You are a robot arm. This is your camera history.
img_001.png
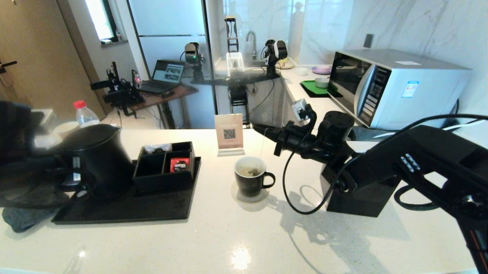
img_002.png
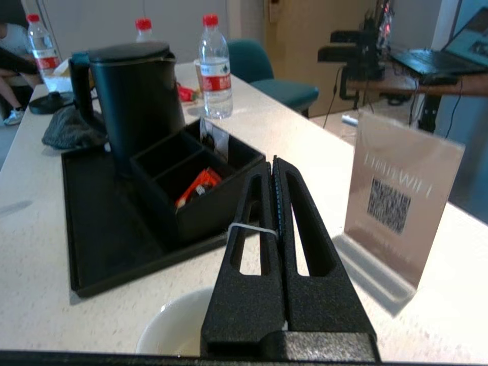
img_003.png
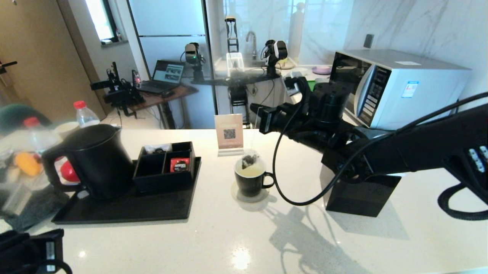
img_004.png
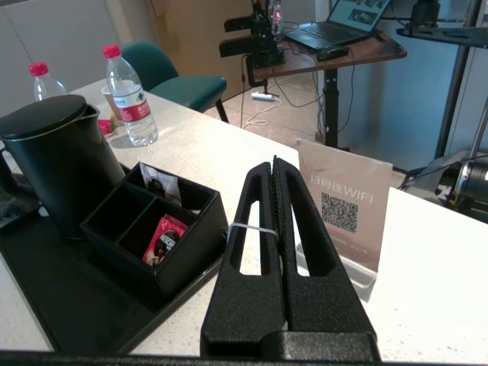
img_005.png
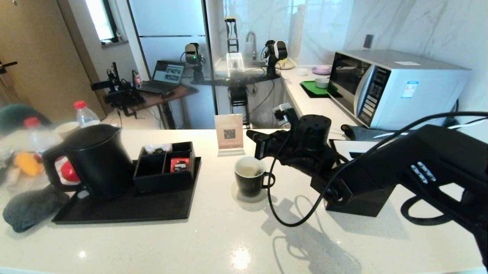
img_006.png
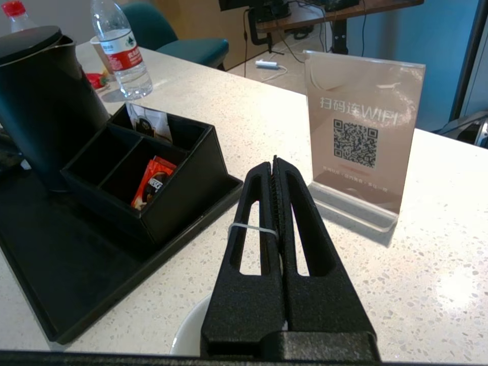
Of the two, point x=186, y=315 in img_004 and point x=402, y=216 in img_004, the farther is point x=402, y=216 in img_004.
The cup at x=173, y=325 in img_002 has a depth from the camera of 214 mm.
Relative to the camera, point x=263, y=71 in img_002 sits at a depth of 1838 mm.
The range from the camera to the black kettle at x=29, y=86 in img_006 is 390 mm.
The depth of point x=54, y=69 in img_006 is 399 mm.
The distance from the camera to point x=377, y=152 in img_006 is 296 mm.
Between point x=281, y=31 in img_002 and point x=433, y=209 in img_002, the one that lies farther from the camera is point x=281, y=31 in img_002.
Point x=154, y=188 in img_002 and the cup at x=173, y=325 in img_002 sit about 213 mm from each other.
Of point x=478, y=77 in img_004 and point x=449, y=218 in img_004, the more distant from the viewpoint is point x=478, y=77 in img_004.
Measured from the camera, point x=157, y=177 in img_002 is 417 mm away.
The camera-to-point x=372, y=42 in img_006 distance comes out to 1472 mm.
